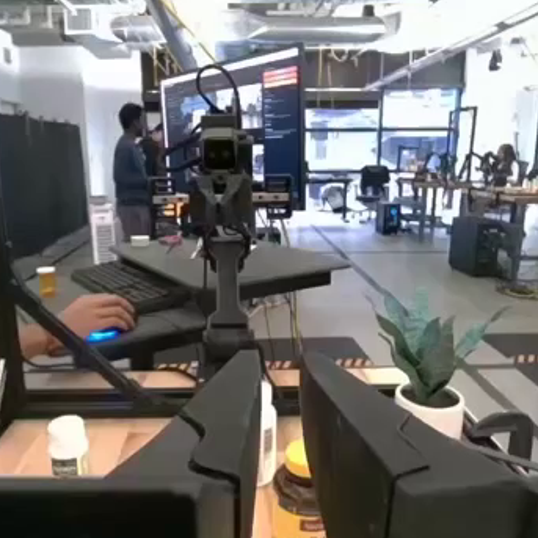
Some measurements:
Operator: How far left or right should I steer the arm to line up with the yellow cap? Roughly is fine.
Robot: 45 mm to the right
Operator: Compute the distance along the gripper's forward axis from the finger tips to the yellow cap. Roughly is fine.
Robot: 308 mm
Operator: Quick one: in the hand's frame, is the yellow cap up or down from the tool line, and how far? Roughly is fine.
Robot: 289 mm down
